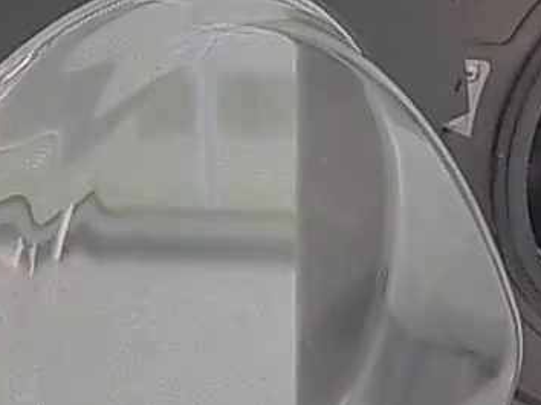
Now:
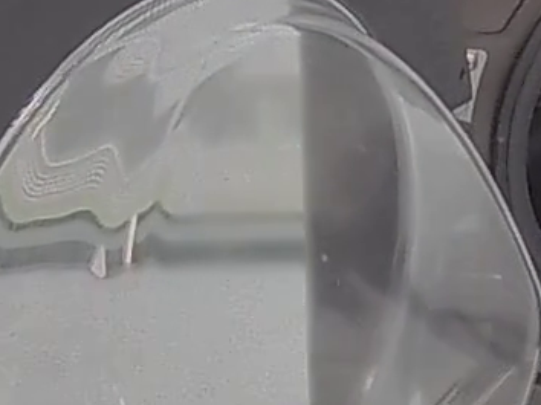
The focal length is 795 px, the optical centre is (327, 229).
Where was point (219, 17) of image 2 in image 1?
[182, 17]
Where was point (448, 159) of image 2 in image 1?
[430, 174]
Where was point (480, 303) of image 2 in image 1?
[456, 328]
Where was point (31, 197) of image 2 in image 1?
out of view
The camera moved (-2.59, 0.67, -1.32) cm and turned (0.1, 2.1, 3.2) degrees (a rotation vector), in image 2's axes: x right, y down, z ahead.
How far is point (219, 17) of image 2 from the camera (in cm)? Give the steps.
Same point in image 1: (182, 17)
Lens distortion: too large to triangulate
Depth: about 27.8 cm
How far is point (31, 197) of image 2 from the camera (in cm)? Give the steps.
Same point in image 1: out of view, so can't triangulate
Depth: about 22.8 cm
